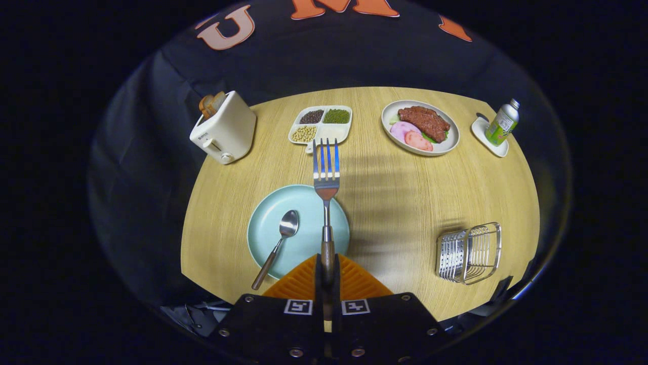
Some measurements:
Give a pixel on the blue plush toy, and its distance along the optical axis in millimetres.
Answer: not in the image
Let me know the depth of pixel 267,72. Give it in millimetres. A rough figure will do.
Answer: 503
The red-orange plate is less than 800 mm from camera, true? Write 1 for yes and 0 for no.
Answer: not in frame
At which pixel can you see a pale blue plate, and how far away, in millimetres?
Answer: 269,223, 333 mm
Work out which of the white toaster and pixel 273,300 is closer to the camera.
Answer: pixel 273,300
